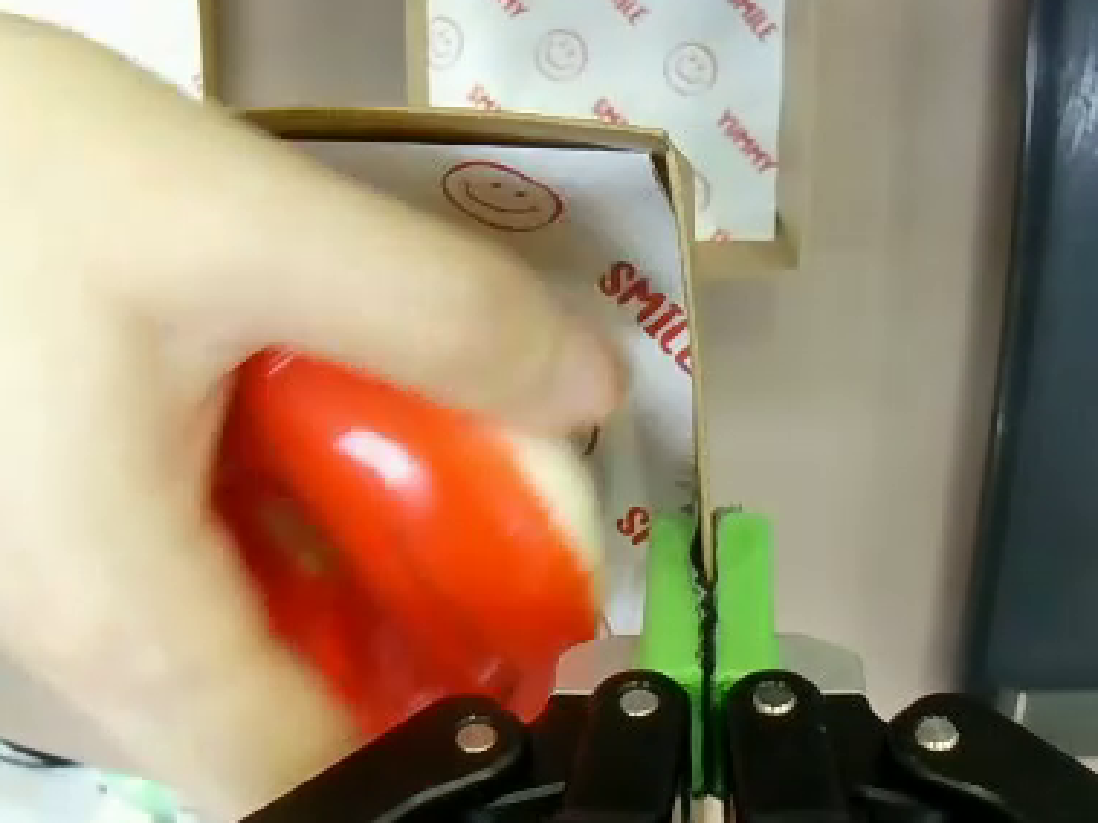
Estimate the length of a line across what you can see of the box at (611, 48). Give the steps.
True size ≈ 14.0 cm
Opposite edges: (405, 43), (811, 53)
Size in the image = √((811 - 405)² + (53 - 43)²) = 406 px
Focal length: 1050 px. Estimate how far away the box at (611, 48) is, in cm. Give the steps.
Depth = focal length × true size / size in the image = 1050 × 14.0 / 406 = 36.2 cm
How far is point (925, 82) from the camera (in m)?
0.353
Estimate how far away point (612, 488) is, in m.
0.156
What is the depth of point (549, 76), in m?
0.362
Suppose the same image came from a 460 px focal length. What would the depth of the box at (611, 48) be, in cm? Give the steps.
Depth = focal length × true size / size in the image = 460 × 14.0 / 406 = 15.9 cm
